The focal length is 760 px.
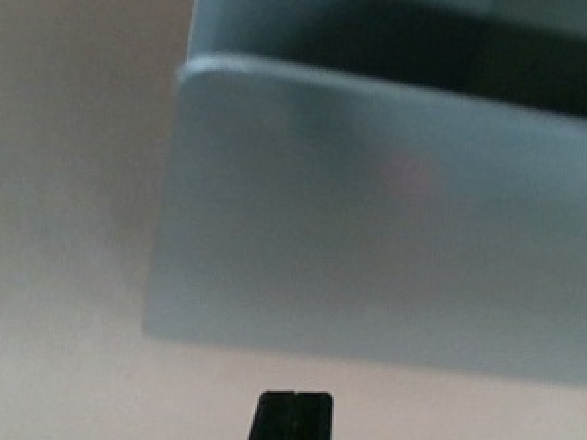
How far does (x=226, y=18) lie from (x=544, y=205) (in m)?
0.129

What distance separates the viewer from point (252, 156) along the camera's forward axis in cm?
24.8

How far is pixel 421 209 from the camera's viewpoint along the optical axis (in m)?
0.264

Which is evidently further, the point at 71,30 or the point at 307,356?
the point at 307,356

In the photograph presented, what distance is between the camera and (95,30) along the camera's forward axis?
224 millimetres

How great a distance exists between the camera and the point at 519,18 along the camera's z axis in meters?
0.221

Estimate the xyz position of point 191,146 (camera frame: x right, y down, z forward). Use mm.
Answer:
(-33, -24, 247)

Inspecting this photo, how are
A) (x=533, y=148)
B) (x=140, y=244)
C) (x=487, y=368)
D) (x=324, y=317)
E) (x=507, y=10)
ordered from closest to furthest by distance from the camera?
(x=507, y=10), (x=533, y=148), (x=140, y=244), (x=324, y=317), (x=487, y=368)

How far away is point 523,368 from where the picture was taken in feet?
1.065

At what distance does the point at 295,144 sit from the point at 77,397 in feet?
0.507

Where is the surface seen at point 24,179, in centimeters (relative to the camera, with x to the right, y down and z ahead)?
(-8.9, -1.4, 25.7)

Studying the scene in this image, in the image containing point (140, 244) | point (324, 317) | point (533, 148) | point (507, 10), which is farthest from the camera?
point (324, 317)

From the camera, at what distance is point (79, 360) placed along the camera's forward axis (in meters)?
0.313

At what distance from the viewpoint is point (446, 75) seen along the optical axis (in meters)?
0.233

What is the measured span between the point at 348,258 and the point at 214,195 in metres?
0.055

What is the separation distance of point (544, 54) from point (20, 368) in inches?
9.14

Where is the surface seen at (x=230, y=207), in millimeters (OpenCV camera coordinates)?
(-21, -5, 261)

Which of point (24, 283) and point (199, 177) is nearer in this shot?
point (199, 177)

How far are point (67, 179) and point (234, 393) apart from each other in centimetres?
12.2

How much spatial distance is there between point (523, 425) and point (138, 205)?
20.5 cm

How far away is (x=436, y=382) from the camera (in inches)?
12.97

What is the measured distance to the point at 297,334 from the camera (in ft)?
0.998

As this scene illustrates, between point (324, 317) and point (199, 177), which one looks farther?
point (324, 317)
